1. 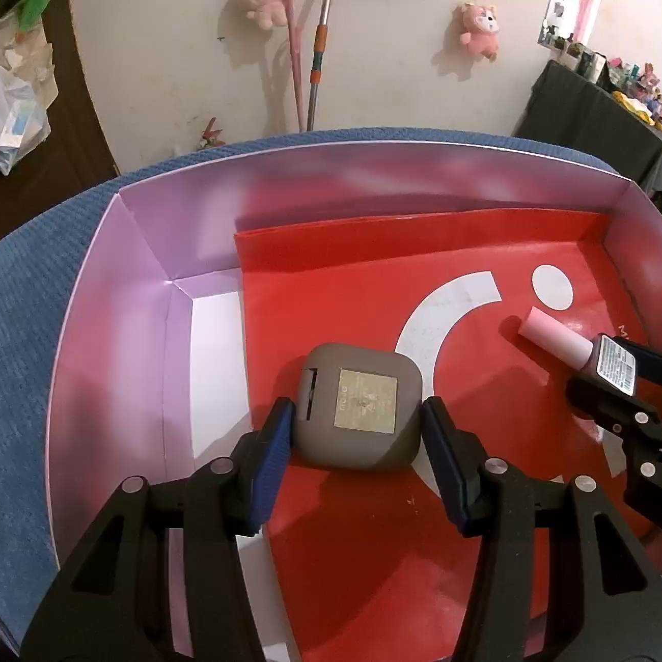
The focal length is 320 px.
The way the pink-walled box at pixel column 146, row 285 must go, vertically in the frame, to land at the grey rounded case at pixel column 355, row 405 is down.
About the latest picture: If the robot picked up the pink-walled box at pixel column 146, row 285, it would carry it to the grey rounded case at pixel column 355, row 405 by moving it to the right in the frame.
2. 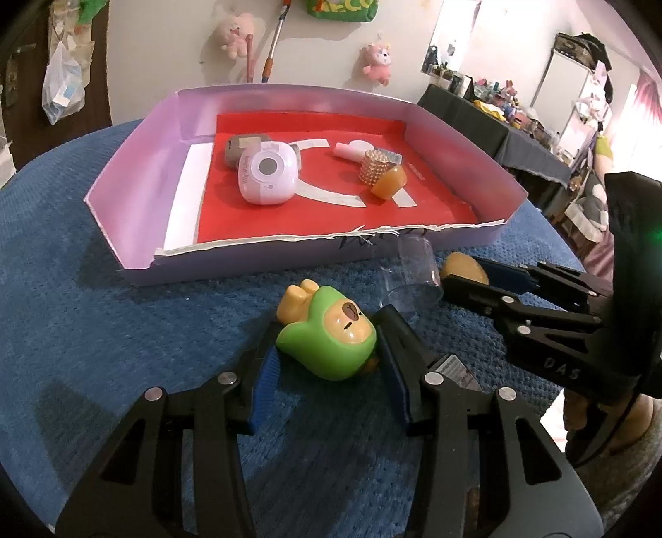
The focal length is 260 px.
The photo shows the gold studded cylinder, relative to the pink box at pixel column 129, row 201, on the right.
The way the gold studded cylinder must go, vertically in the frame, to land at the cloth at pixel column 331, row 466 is down.
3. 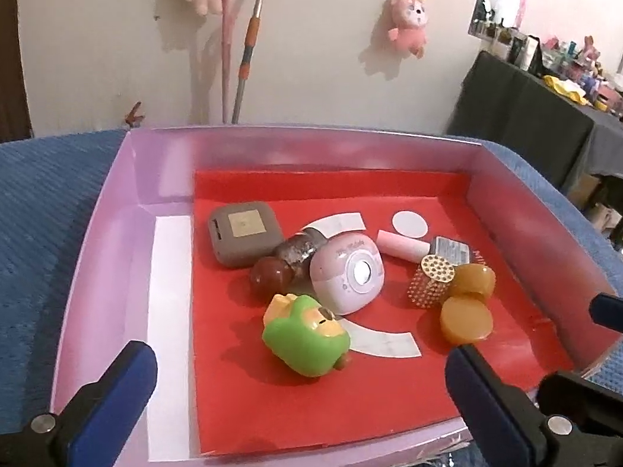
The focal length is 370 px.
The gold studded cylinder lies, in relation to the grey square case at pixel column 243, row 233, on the right side of it in the image.
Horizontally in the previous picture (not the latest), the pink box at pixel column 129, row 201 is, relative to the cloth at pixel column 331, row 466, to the left.
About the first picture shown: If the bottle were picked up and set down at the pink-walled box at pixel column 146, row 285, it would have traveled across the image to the left.
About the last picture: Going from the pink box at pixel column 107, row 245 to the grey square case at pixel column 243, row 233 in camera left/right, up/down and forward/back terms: 7.0 centimetres to the right, 0.8 centimetres up and 5.7 centimetres forward.
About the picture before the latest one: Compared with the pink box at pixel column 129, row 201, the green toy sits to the right in the photo.
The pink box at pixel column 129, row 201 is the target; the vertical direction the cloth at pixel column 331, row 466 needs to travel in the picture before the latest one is up.
